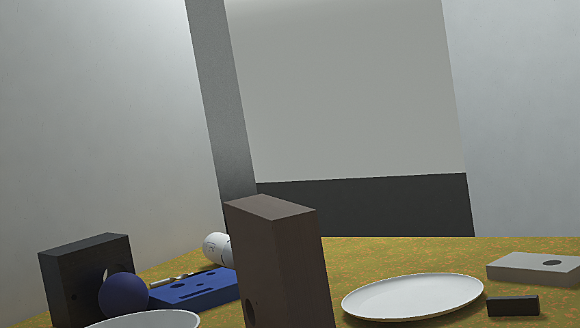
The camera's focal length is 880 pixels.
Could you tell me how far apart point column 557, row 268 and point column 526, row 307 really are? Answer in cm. 11.1cm
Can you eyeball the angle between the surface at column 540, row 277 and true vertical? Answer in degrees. 0 degrees
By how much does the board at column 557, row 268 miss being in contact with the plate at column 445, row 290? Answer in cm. 2.9cm
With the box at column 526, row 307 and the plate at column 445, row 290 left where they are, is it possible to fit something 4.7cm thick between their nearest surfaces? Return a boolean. False
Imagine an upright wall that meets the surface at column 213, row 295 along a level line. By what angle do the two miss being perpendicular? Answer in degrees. 89 degrees
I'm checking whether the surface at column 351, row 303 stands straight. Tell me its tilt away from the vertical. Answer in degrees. 64 degrees
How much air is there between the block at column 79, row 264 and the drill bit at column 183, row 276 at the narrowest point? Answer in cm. 6.1cm
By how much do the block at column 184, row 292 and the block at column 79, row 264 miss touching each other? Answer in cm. 0.4cm
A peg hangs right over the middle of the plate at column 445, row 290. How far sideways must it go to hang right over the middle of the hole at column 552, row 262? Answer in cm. 17.4cm
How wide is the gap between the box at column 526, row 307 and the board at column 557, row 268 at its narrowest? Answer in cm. 8.4cm
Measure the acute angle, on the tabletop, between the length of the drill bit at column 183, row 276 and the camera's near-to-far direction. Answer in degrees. 63 degrees
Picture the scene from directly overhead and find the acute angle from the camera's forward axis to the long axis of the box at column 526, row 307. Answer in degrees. 66 degrees
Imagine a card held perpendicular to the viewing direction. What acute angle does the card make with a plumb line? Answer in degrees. 8 degrees
